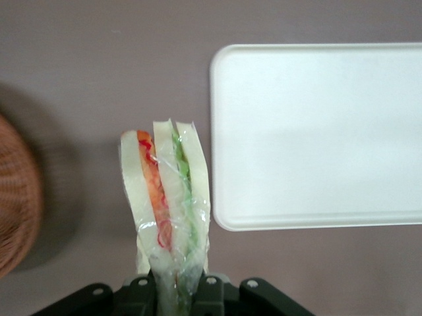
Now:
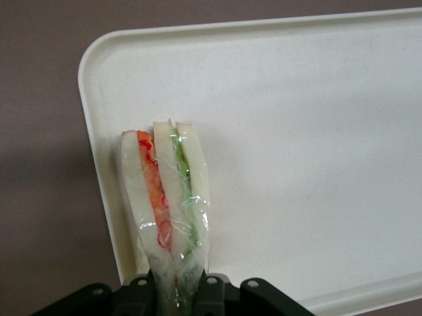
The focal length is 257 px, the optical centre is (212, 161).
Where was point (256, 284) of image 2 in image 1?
on the gripper
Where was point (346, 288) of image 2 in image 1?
[342, 211]
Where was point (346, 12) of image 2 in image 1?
[365, 42]
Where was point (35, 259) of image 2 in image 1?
hidden
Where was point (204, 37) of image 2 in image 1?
[279, 50]
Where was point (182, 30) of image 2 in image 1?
[268, 46]
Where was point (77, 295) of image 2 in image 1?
on the gripper
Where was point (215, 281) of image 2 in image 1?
on the gripper
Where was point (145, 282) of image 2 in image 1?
on the gripper
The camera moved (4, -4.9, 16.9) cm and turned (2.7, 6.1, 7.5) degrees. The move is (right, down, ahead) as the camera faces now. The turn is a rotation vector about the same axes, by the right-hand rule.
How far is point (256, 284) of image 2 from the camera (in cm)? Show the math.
Same point in image 1: it moves with the camera, so can't triangulate
Depth by eye ≈ 10.8 cm
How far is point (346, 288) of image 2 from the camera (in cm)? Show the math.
Same point in image 1: (342, 211)
Lens distortion: small
Without the rotation = (342, 211) rotated by (-2.7, -6.1, -7.5) degrees = (316, 206)
Parallax in y = 206 - 288 = -82 px
Pixels from centre = 206 - 161 = 45 px
Depth = (focal length × move down - pixels from centre × move ahead) / parallax = (257 × (-4.9) - 45 × 16.9) / (-82) = (-1259.3 - 760.5) / (-82) = -2019.8 / (-82) = 24.6 cm
